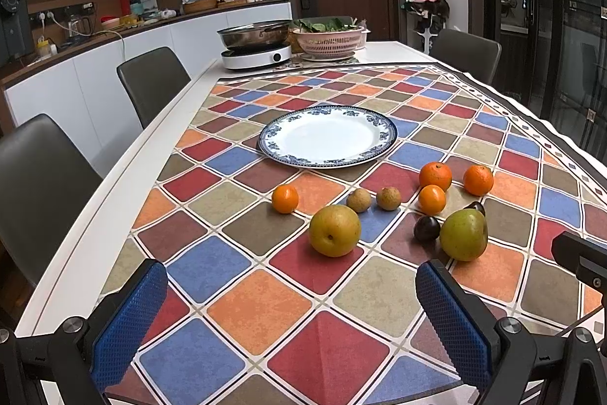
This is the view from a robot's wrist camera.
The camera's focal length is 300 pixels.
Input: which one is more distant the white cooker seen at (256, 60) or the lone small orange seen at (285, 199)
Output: The white cooker.
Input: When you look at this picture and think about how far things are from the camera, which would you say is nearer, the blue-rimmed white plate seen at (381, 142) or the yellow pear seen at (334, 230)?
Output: The yellow pear is closest.
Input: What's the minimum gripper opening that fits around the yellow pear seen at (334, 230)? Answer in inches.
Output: Just about 1.9in.
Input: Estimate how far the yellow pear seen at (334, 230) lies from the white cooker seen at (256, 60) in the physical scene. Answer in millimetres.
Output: 810mm or so.
